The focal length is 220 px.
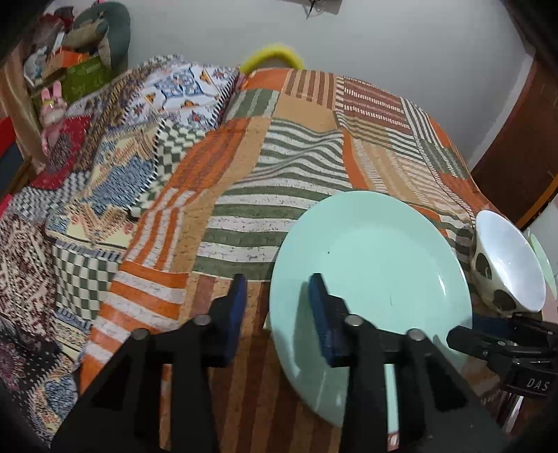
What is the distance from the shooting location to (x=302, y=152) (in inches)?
9.98

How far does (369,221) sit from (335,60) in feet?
4.135

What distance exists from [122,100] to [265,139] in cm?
34.9

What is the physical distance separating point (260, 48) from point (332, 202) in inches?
47.43

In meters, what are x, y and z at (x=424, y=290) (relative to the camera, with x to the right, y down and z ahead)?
(0.119, 0.053, 0.142)

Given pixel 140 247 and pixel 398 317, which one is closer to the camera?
pixel 398 317

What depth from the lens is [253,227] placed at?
0.162m

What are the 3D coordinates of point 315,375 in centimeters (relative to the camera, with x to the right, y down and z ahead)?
(1.8, 7.7, 8.9)

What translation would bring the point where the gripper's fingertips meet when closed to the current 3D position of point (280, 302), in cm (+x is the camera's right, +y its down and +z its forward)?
(0.1, 0.6, -2.2)

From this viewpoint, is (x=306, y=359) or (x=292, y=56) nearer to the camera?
(x=306, y=359)

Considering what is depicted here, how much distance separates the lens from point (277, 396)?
9.2 cm

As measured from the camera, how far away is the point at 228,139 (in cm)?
30.0

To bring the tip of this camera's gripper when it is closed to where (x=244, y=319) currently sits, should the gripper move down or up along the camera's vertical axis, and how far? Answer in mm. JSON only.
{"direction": "down", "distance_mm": 24}

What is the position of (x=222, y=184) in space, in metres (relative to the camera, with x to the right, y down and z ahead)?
(-0.063, -0.044, 0.227)

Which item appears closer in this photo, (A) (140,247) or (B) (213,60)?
(A) (140,247)

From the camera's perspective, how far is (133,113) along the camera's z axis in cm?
29.4

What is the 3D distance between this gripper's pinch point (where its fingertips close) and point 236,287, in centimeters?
3.4

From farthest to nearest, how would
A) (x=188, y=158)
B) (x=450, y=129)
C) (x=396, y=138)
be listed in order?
1. (x=450, y=129)
2. (x=396, y=138)
3. (x=188, y=158)

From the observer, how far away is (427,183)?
0.283 m

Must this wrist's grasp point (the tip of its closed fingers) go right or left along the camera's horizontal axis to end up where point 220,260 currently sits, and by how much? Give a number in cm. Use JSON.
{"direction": "left", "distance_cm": 4.3}

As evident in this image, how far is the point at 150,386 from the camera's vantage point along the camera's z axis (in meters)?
0.045

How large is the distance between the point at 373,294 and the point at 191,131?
1.122 ft

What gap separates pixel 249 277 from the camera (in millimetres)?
140

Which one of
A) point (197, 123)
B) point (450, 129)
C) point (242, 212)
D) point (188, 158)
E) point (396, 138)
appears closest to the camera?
point (242, 212)

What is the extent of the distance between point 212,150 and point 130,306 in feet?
0.750

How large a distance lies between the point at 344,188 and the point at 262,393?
0.183 m

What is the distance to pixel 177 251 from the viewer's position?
16.8 cm
